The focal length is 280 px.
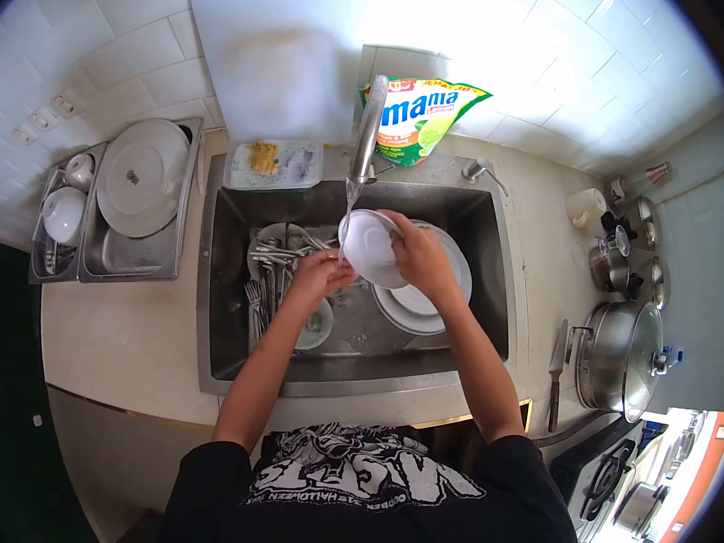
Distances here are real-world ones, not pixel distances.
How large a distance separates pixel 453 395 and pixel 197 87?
0.704 metres

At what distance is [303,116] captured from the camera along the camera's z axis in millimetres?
422

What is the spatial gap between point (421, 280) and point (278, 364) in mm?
231

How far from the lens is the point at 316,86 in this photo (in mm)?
371

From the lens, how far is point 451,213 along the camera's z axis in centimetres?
69.7

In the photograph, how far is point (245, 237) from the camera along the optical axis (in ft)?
2.125

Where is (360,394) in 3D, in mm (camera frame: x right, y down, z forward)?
(0, 222, 470)

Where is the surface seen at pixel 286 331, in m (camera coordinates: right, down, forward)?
(-0.110, 0.089, 0.390)

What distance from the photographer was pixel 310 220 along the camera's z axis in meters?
0.662

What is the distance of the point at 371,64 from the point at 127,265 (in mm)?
581

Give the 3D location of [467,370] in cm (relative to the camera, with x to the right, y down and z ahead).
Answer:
(14.1, 12.8, 33.3)

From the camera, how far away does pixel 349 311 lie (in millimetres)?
660

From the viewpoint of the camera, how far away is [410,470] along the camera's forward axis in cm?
23.1

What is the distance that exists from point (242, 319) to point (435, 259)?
0.495 m

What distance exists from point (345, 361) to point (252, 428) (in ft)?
1.118

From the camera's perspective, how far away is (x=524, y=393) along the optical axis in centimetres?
47.6

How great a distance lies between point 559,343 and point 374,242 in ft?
1.583

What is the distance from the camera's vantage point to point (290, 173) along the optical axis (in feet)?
1.492
